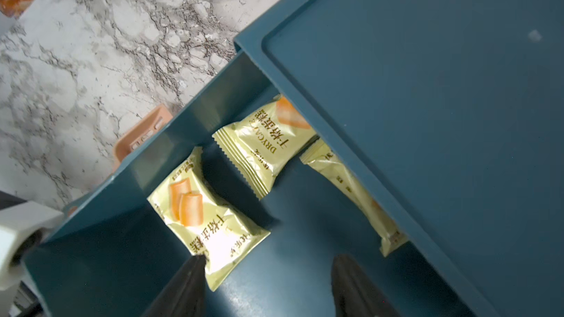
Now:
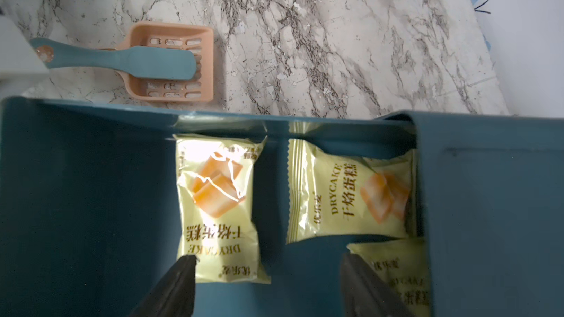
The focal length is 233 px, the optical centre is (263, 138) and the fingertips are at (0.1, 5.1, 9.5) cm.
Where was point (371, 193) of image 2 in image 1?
[286, 115]
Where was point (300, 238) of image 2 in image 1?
[267, 187]
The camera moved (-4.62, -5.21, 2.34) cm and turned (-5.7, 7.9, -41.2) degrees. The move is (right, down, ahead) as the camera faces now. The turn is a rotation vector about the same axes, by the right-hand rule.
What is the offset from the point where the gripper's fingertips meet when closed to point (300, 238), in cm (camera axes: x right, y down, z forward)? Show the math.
Match in image 1: (267, 187)
Lens distortion: small
Without the rotation = (267, 187) rotated by (5.7, -7.9, 41.2) degrees = (212, 145)
Parallax in y = 145 - 238 = -93 px
Pixels from centre = 145 - 138 = 7 px
Depth = (focal length · move down - pixels from centre · move ahead) / parallax = (233 · (-5.21) - 7 · 2.34) / (-93) = (-1213.93 - 16.38) / (-93) = -1230.31 / (-93) = 13.2 cm
Right of the camera ≈ 2.1 cm
Down from the camera ≈ 5.3 cm
From the fingertips = (right, down, depth) - fingertips = (2.1, 5.3, 13.2) - (0.1, 5.1, 9.5) = (2.0, 0.2, 3.7) cm
Between the fingers? no
